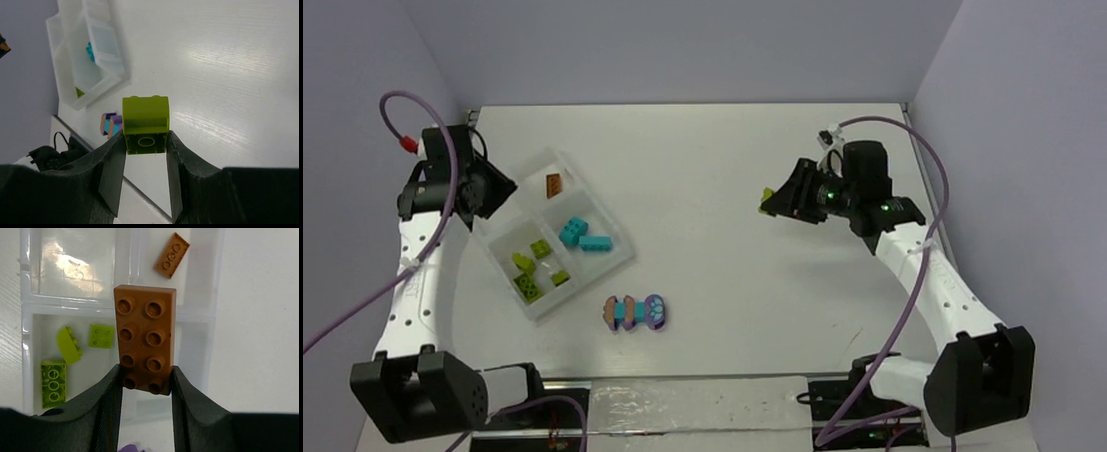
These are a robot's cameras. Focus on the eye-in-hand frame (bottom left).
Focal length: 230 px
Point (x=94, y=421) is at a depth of 0.079 m.
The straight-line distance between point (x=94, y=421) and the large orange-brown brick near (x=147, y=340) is 0.053 m.
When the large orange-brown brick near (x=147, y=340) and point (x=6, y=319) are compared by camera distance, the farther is point (x=6, y=319).
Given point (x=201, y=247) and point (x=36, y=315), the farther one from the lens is point (x=201, y=247).
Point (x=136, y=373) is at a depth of 0.136 m.
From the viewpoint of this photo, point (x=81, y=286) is 0.323 m away.
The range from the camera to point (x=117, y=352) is 0.354 m.
